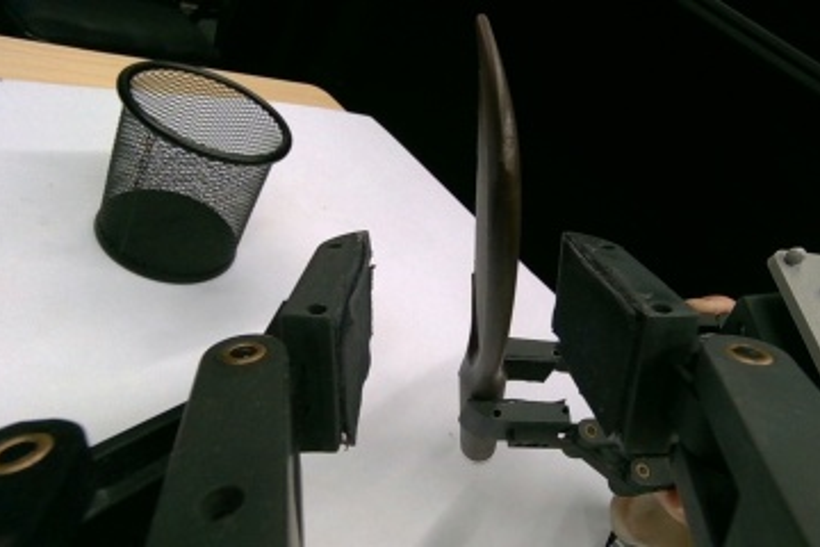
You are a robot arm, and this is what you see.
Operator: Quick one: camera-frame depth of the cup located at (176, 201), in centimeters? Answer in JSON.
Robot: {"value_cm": 26.3}
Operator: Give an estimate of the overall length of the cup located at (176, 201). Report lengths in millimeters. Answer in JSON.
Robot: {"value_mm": 127}
